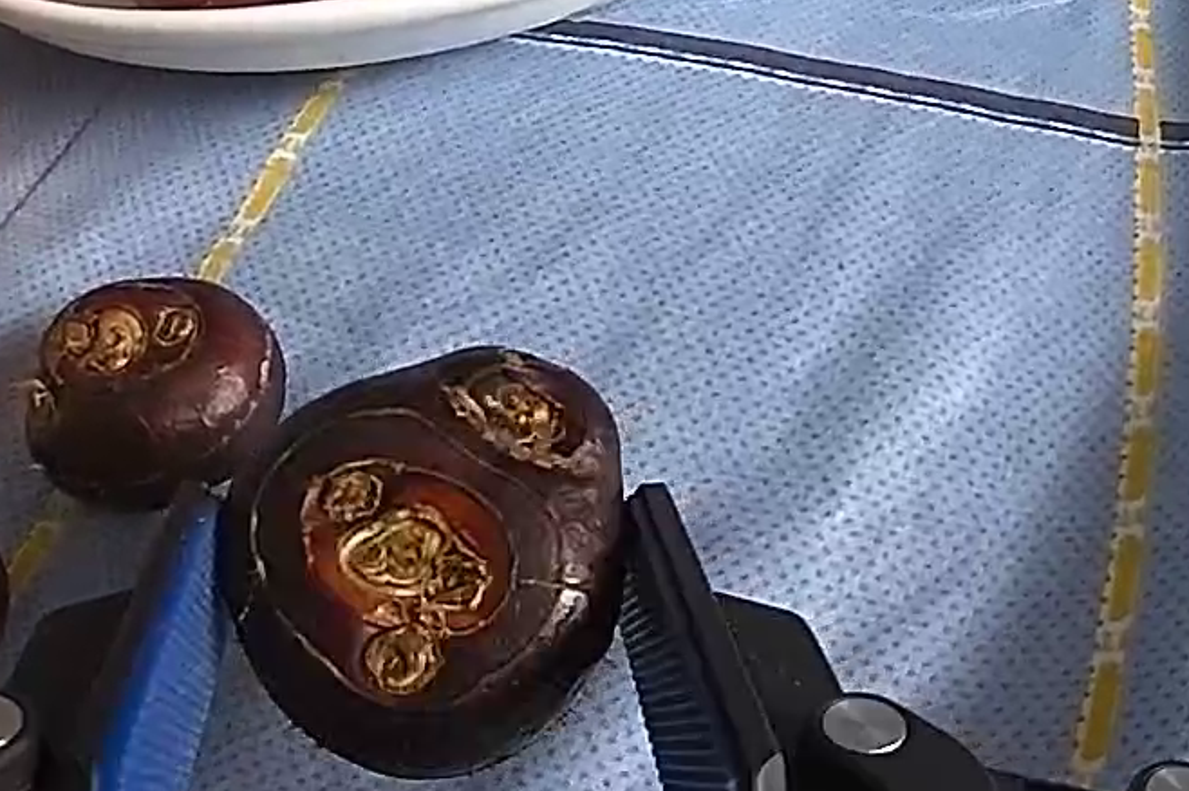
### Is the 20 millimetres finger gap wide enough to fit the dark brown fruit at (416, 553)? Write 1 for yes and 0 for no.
0

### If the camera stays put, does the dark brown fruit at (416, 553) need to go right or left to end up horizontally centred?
right

